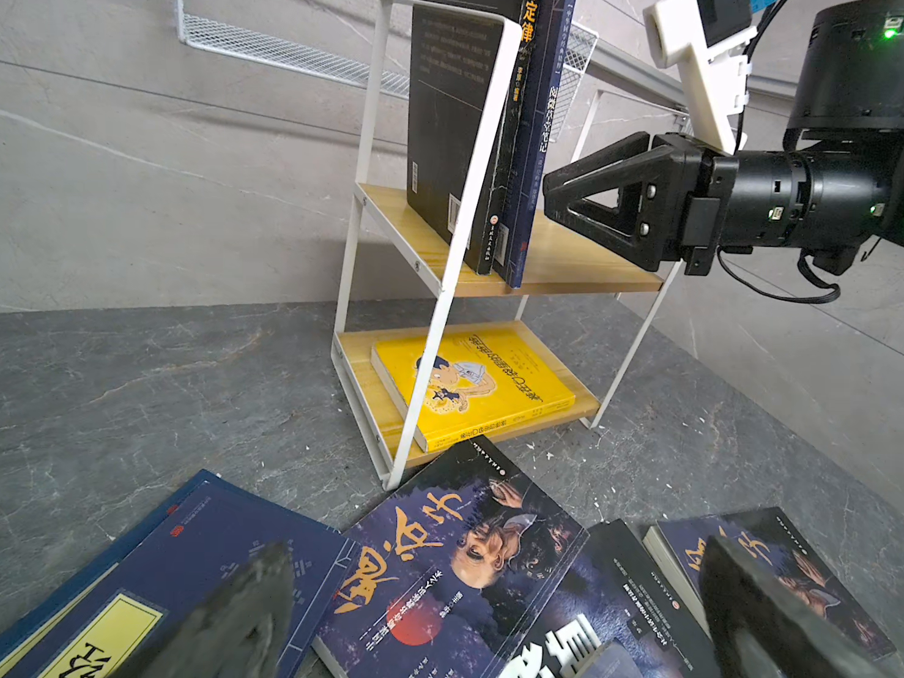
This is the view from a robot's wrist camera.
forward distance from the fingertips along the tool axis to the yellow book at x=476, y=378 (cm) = 34.5
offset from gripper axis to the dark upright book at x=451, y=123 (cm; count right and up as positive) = -3.5, 8.2
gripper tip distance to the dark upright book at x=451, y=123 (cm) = 30.4
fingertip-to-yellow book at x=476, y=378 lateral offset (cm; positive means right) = -2.3
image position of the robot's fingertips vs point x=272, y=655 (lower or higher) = higher
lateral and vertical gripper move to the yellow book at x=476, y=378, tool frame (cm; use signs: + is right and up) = -2.3, -17.0
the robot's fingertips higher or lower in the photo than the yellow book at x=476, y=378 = lower
